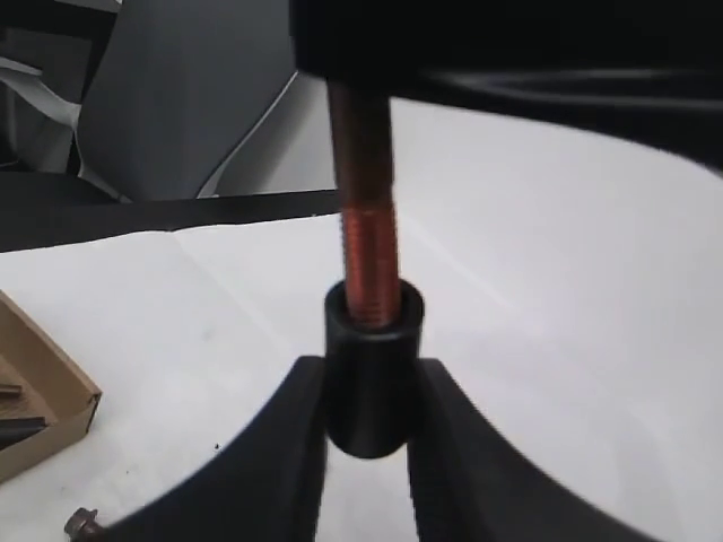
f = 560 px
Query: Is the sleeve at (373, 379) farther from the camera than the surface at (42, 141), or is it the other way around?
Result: The surface at (42, 141)
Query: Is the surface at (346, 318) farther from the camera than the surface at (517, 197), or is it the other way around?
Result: The surface at (517, 197)
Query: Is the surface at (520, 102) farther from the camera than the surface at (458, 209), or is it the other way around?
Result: The surface at (458, 209)
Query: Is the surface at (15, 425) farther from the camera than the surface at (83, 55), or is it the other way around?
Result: The surface at (83, 55)
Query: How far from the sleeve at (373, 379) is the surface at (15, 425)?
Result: 337 millimeters
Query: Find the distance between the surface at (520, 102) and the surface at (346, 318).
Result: 49 millimeters
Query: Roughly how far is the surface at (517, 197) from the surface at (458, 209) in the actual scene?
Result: 95 millimeters
